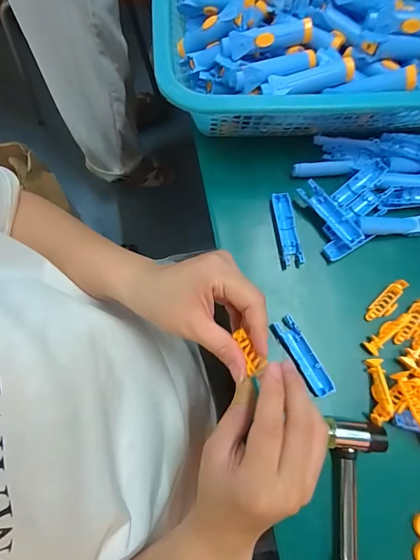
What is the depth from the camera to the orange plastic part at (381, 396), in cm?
31.2
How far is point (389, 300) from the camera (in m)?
0.328
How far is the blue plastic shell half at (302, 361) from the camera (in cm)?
32.6
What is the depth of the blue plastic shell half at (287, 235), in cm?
36.1
